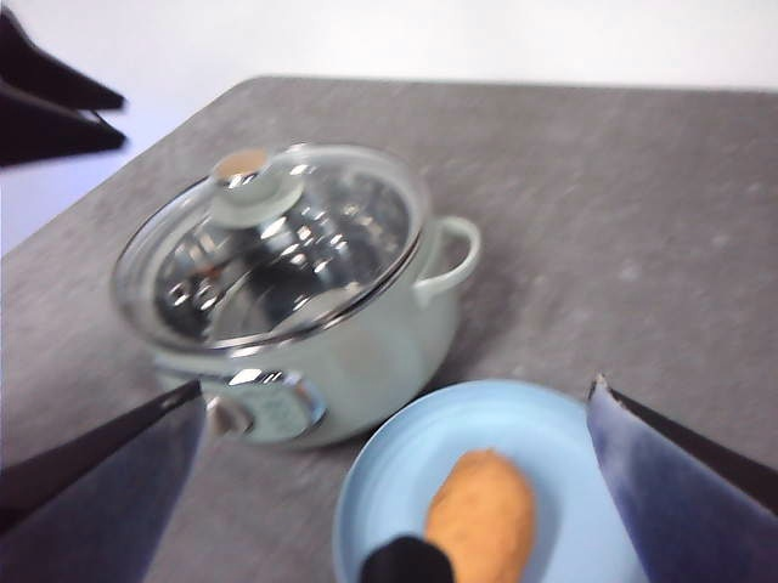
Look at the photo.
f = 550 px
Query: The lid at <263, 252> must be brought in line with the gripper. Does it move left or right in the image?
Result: right
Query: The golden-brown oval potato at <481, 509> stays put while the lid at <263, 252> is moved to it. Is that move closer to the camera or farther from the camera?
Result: closer
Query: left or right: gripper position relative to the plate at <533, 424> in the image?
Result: left
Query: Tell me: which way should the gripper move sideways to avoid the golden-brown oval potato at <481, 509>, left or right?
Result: left
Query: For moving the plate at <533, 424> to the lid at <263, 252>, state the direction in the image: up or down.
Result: up
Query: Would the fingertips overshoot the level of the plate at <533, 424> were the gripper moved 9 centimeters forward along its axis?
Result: no
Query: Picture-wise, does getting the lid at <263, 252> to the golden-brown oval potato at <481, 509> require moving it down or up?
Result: down
